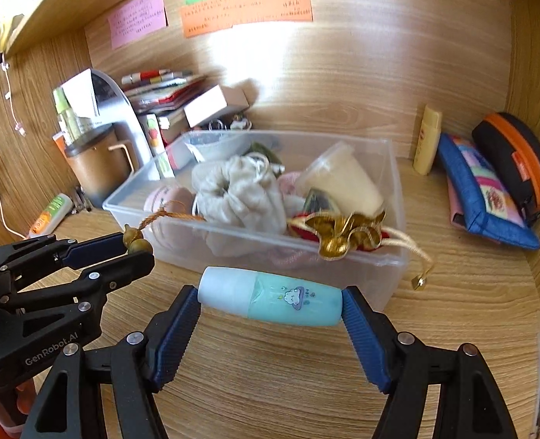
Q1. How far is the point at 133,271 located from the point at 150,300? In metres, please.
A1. Around 0.080 m, point to point.

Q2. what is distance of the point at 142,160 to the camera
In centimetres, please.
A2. I'd say 33.7 cm.

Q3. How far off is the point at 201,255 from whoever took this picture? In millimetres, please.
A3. The point at 201,255 sits about 186 mm away.

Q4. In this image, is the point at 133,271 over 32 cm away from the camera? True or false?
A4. false

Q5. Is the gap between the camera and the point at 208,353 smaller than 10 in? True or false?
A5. true

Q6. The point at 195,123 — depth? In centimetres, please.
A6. Looks like 32.3 cm.

